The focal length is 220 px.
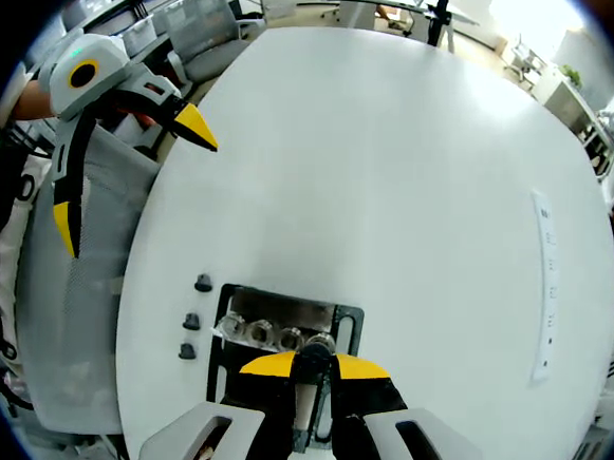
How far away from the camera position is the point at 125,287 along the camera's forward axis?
215mm

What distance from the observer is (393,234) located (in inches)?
8.16

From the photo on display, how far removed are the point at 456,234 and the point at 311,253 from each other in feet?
0.51

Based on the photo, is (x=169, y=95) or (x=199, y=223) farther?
(x=199, y=223)

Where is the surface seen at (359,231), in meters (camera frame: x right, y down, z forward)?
(0.051, 0.001, 0.211)

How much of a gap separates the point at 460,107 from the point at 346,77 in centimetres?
20.1

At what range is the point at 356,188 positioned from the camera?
227 millimetres

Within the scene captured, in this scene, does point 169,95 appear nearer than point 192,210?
Yes

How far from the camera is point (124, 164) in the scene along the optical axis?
226 millimetres

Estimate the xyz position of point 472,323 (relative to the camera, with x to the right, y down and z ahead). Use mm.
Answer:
(171, 92, 169)

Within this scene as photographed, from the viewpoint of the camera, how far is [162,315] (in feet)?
0.65

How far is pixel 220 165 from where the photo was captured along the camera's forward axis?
0.833 ft

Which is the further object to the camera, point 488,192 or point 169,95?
point 488,192

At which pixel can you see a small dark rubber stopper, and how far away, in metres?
[317, 349], 0.095 metres

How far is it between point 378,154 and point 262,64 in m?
0.30

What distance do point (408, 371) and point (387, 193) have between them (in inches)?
7.07

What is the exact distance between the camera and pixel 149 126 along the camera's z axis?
3.753 feet

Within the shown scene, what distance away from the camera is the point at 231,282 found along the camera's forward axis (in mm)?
204

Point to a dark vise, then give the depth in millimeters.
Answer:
(277, 305), 157 millimeters
